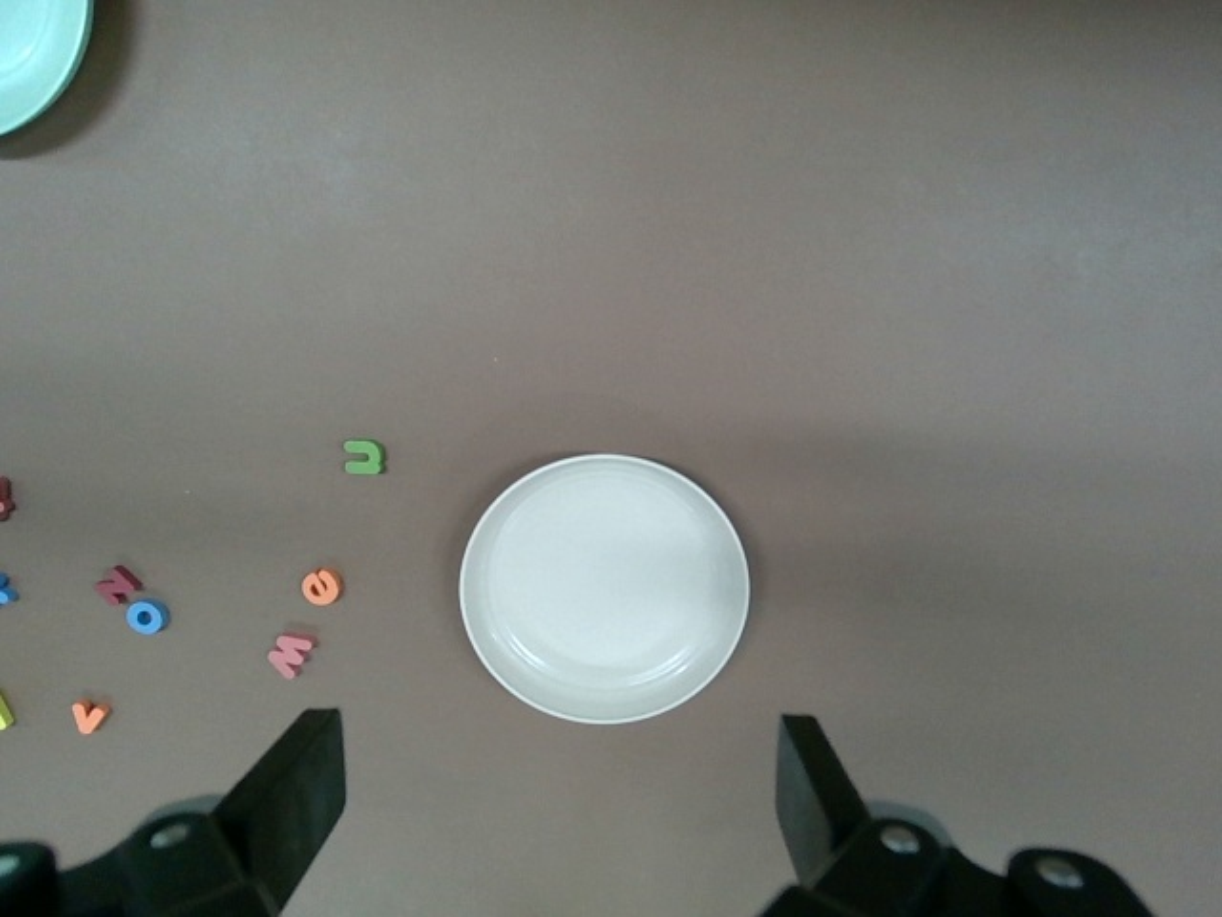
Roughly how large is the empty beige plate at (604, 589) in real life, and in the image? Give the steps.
Actual span ≈ 20.1 cm
Edge pixels: (459, 590), (751, 590)
Span in the image = 751 − 459 = 292 px
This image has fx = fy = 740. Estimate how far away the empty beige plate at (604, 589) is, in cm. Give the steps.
Distance from the camera = focal length × actual span ÷ span in the image = 740 × 20.1 ÷ 292 = 50.9 cm
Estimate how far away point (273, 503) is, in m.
0.52
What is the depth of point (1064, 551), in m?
0.52
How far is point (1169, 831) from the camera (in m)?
0.57
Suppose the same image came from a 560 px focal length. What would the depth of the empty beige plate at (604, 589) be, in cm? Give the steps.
Distance from the camera = focal length × actual span ÷ span in the image = 560 × 20.1 ÷ 292 = 38.5 cm
